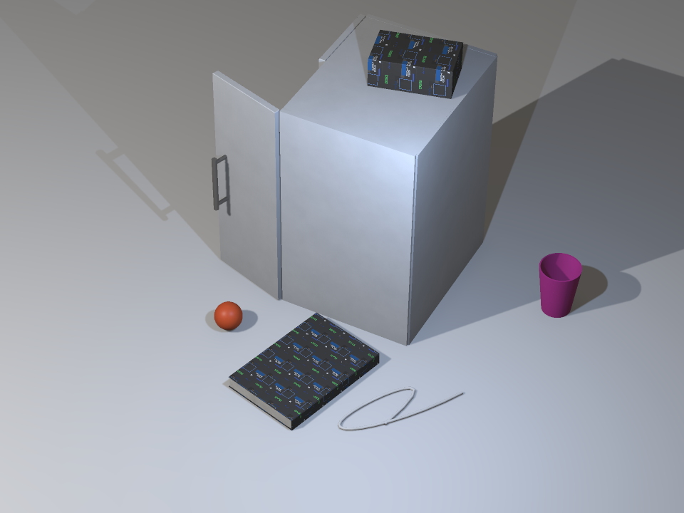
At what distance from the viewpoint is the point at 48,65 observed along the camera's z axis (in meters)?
4.443

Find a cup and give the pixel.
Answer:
(558, 283)

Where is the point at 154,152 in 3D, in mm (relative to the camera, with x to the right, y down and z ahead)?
(-412, -228, 4206)

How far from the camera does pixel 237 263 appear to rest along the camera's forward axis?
12.801 ft

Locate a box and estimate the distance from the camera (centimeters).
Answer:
[415,64], 354.7 centimeters

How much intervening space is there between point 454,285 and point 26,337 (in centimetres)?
86.6

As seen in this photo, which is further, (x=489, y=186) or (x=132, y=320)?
(x=489, y=186)

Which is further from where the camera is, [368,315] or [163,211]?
[163,211]

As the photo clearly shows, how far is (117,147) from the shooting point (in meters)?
4.218

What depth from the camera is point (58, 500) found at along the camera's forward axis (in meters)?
3.460

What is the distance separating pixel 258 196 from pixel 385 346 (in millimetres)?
387

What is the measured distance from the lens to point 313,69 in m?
4.440

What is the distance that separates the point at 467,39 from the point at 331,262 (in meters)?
1.018

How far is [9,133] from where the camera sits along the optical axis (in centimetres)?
425.2

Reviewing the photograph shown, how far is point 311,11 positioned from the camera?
461.6 centimetres

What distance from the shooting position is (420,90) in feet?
11.735

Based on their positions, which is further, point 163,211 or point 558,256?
point 163,211

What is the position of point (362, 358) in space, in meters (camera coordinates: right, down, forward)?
(0.039, 0.196, 3.700)

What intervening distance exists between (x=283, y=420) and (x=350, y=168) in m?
0.491
